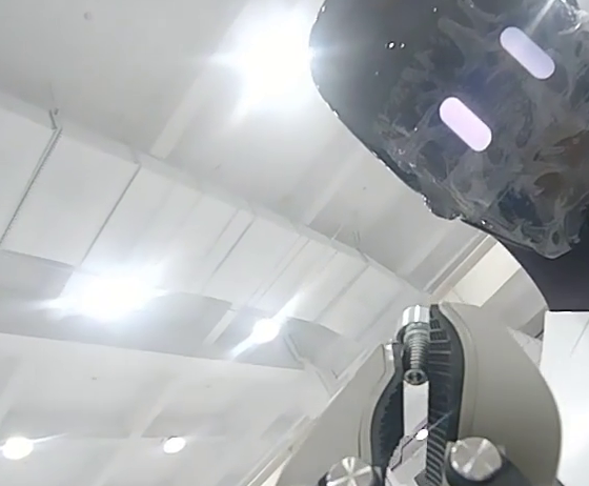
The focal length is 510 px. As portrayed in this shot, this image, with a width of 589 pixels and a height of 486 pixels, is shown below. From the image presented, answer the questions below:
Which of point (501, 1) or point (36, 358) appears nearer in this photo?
point (501, 1)

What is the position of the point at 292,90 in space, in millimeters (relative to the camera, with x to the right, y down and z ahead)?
(38, -1106, 3962)

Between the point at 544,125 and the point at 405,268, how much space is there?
5254mm

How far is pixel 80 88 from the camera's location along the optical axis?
3.933m

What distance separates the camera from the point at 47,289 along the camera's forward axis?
463.9 centimetres

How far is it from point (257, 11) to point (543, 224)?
382.1 centimetres

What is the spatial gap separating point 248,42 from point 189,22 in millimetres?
395

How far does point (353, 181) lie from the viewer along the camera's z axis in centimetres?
456.0

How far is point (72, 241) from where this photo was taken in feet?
14.572

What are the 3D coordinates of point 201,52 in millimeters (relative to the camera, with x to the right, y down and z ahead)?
(-595, -1313, 3904)

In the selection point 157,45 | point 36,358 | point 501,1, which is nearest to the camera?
point 501,1

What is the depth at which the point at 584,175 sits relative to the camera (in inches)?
10.98

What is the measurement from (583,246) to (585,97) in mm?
88

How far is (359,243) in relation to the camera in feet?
16.652

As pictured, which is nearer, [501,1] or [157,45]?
[501,1]

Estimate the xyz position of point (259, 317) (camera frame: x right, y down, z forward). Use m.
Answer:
(-0.310, 0.736, 5.271)

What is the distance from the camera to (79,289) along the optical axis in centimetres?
462.5

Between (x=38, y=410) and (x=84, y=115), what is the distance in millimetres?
2987

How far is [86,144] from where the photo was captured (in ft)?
13.102

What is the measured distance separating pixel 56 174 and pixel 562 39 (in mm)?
4244

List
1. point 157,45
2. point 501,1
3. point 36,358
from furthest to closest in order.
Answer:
1. point 36,358
2. point 157,45
3. point 501,1

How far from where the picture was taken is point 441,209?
1.126 feet
